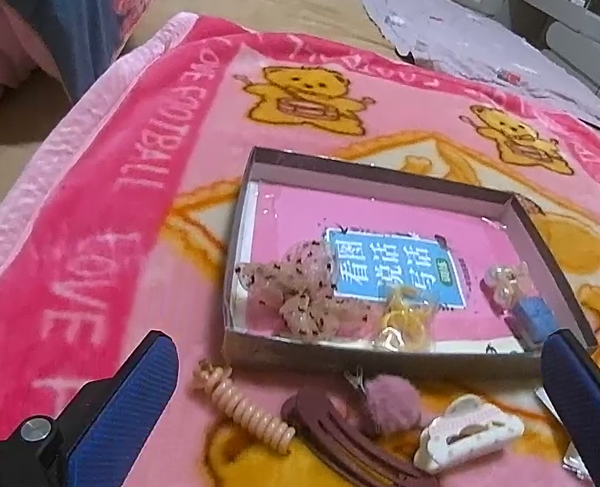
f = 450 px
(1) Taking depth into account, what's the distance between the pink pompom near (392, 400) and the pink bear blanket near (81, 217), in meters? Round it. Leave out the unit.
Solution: 0.30
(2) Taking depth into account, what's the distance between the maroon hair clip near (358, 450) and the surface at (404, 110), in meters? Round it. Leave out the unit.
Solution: 0.54
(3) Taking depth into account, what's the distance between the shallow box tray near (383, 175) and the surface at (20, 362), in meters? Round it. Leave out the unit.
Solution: 0.38
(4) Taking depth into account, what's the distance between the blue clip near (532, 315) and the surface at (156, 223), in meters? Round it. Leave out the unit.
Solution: 0.33
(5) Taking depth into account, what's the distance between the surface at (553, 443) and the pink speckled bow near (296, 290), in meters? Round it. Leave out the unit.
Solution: 0.23
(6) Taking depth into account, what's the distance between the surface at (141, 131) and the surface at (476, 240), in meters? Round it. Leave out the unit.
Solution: 0.39
